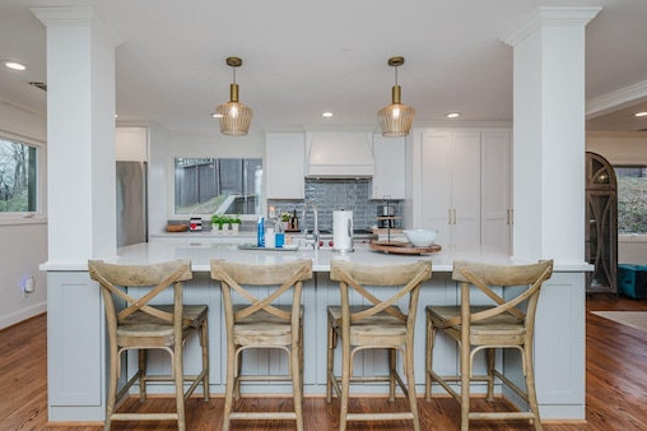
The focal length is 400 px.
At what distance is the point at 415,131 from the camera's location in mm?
5125

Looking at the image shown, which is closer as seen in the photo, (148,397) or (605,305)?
(148,397)

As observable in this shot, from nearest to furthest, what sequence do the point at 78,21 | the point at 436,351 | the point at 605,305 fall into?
the point at 78,21 → the point at 436,351 → the point at 605,305

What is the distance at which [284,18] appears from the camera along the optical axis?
239 centimetres

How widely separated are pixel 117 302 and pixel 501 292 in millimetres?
2346

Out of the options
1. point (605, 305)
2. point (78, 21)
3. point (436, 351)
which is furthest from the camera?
point (605, 305)

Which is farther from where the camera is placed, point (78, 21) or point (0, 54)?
point (0, 54)

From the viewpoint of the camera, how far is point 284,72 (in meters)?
3.27

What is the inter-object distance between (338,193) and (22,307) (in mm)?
4018

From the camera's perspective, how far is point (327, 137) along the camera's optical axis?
5302 millimetres

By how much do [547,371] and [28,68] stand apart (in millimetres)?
4199

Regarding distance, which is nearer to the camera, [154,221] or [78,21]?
[78,21]

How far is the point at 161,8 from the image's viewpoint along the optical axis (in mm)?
2236

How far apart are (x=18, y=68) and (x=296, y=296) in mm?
2952

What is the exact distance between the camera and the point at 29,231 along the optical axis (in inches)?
167

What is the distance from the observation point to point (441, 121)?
5.10m

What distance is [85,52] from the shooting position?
7.28 feet

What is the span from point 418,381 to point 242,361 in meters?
1.14

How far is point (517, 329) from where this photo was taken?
2.06 metres

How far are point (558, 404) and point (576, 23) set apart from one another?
2.17 metres

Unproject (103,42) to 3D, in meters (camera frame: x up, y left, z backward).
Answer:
(1.04, 1.34, -2.39)

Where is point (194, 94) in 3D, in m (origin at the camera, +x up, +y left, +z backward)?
(1.17, 1.27, -3.89)

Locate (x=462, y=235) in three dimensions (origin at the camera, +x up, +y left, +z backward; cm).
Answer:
(-26, -175, -513)
